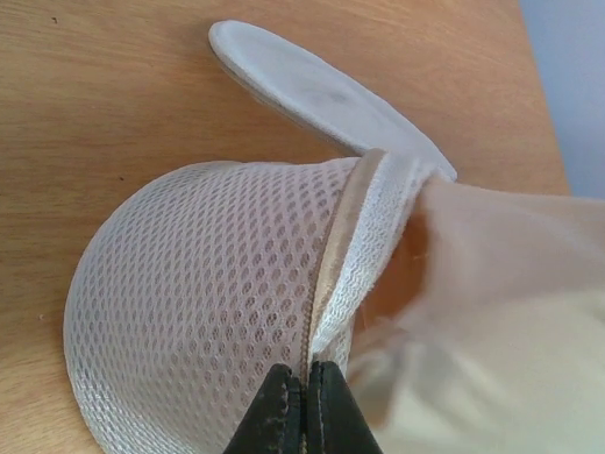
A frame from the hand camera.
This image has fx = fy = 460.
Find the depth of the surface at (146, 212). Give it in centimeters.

Approximately 18.4 cm.

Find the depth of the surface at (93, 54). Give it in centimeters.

Approximately 22.5 cm.

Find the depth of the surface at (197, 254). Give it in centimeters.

Approximately 14.8 cm.

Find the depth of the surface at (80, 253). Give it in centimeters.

Approximately 20.2 cm.

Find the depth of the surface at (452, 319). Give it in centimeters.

Approximately 12.2 cm.

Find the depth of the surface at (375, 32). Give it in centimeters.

Approximately 40.4 cm.

